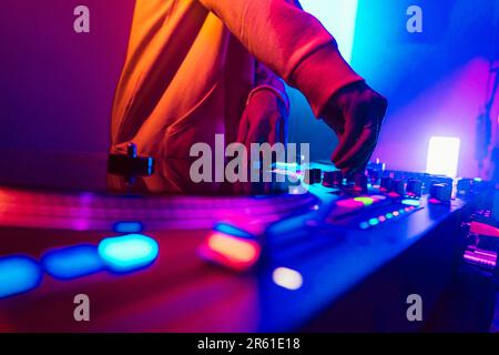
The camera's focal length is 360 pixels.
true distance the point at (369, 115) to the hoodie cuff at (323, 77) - 9.2 centimeters
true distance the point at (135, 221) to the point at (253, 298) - 21.1 centimeters
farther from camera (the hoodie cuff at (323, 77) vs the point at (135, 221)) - the hoodie cuff at (323, 77)
